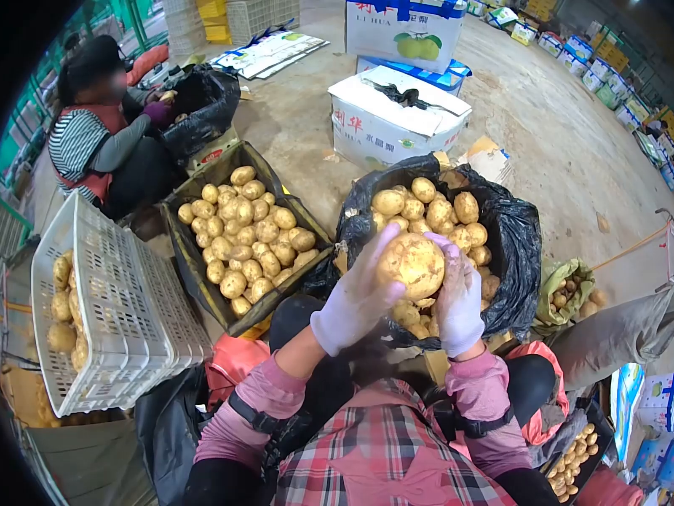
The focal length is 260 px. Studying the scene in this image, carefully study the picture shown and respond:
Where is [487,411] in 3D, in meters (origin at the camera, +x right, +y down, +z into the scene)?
(0.189, 0.204, 0.246)

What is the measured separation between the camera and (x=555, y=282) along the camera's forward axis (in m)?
0.619

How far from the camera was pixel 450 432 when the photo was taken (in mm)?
297

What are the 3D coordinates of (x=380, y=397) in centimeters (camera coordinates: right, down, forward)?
(6.9, 24.8, 39.2)

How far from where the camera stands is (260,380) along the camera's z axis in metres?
0.295

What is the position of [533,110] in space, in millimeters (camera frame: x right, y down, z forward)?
(1518, -1212, 1400)

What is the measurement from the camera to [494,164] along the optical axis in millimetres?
604

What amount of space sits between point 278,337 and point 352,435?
0.178 metres

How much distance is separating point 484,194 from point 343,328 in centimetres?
57.6

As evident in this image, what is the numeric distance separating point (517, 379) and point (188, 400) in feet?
2.597

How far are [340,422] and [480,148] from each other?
0.767m

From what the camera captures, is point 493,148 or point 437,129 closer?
point 493,148

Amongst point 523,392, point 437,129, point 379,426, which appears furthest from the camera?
point 437,129

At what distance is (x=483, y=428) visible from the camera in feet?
0.813

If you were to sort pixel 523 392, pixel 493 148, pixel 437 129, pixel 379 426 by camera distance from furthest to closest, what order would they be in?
pixel 437 129 → pixel 493 148 → pixel 523 392 → pixel 379 426

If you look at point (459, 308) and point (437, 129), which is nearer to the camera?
point (459, 308)

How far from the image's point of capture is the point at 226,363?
765 millimetres

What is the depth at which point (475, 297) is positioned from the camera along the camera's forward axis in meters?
0.271

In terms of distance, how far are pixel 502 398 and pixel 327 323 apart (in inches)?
10.16

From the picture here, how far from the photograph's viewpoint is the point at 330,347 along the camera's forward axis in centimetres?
29.1

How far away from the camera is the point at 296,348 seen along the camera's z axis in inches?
11.92

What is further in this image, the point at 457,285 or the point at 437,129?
the point at 437,129

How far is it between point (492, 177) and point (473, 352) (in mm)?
543
